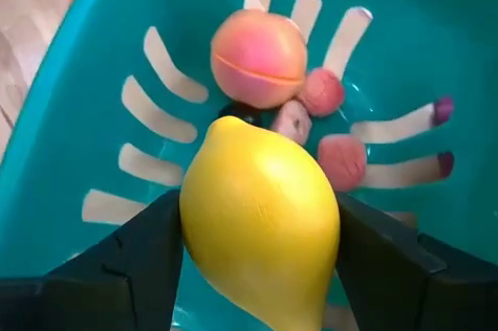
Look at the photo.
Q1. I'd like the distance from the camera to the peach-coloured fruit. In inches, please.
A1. 6.6

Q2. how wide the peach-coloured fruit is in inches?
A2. 1.9

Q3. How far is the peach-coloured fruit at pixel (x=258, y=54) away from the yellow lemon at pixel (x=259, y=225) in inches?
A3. 4.3

